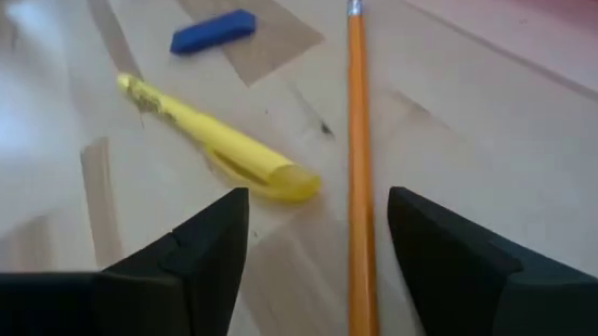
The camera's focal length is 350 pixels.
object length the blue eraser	5 cm
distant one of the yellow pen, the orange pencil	the yellow pen
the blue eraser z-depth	20 cm
